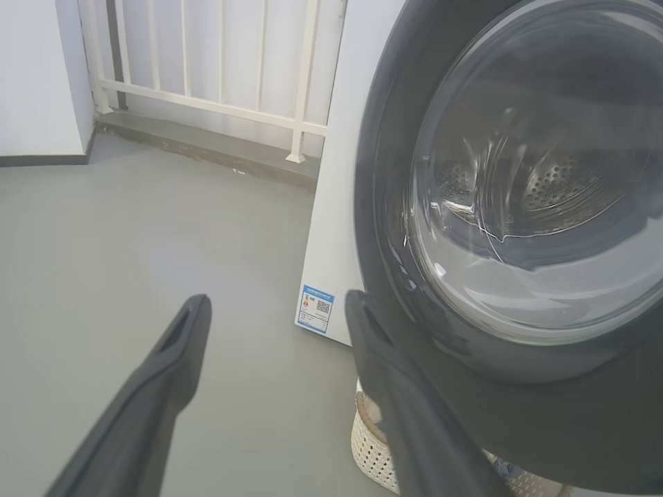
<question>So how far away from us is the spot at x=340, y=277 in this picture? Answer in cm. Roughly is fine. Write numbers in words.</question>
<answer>Sixty-two centimetres</answer>
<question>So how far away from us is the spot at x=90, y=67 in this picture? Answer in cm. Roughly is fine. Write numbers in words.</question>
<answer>One hundred twenty-six centimetres</answer>
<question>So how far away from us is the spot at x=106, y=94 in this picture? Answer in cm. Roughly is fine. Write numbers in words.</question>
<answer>One hundred thirty-seven centimetres</answer>
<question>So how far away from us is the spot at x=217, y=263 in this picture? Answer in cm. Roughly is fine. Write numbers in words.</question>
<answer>Eighty-eight centimetres</answer>
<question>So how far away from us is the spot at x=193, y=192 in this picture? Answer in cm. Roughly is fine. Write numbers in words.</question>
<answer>One hundred twenty centimetres</answer>
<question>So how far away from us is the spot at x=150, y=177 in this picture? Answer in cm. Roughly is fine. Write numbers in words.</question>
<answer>One hundred twenty-five centimetres</answer>
